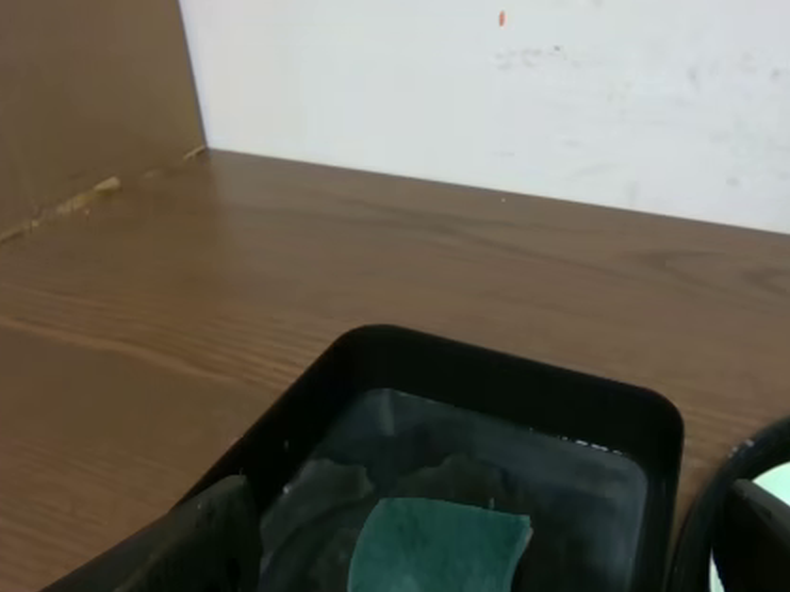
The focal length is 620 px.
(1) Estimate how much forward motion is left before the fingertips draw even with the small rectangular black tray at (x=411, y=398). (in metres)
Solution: 0.224 metres
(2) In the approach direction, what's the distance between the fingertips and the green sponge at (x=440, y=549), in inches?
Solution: 3.9 inches
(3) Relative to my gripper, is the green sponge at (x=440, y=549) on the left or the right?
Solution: left
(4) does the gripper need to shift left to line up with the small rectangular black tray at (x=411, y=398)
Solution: yep
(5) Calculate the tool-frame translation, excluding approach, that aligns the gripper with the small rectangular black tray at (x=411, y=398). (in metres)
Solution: left 0.045 metres; down 0.140 metres
